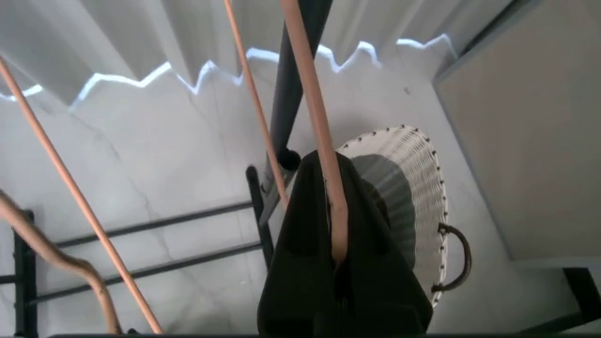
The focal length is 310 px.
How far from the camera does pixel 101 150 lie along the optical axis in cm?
102.8

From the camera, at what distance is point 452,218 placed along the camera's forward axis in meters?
1.167

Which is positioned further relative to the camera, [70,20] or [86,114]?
[86,114]

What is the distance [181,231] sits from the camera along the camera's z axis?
100.2 centimetres

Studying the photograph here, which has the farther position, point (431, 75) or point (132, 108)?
point (431, 75)

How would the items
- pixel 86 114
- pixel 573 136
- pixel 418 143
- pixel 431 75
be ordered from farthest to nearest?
pixel 431 75, pixel 86 114, pixel 573 136, pixel 418 143

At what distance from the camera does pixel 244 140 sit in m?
1.118

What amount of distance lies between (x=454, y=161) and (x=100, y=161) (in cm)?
132.9

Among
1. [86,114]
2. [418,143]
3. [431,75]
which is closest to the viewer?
[418,143]

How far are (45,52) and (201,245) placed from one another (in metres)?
0.742

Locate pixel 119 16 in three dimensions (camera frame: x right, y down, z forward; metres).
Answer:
(-0.499, -0.428, 0.830)

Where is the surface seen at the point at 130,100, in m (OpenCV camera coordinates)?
(-0.607, -0.250, 1.086)

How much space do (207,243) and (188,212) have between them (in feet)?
0.403

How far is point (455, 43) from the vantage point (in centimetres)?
135.9

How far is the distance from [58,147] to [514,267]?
1.706m

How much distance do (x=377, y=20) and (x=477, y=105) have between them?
1.652 feet

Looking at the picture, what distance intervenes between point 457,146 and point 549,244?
466mm

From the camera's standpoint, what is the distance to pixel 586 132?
0.857 metres

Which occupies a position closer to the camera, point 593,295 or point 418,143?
point 418,143

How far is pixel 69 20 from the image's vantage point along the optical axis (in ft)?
2.687

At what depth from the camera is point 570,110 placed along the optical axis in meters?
0.878

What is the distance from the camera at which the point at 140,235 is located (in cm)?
98.0

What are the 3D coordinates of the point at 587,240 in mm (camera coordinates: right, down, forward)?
(875, 215, 905)
